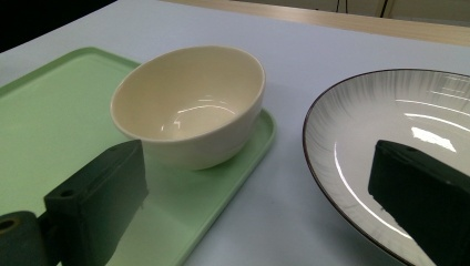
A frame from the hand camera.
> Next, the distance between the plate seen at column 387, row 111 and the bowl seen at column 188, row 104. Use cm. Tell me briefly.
It comes to 19.0 cm.
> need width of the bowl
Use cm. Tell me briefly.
That'd be about 11.5 cm.
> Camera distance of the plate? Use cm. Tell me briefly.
It's 21.9 cm away.
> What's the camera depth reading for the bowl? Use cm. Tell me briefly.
25.1 cm, roughly.
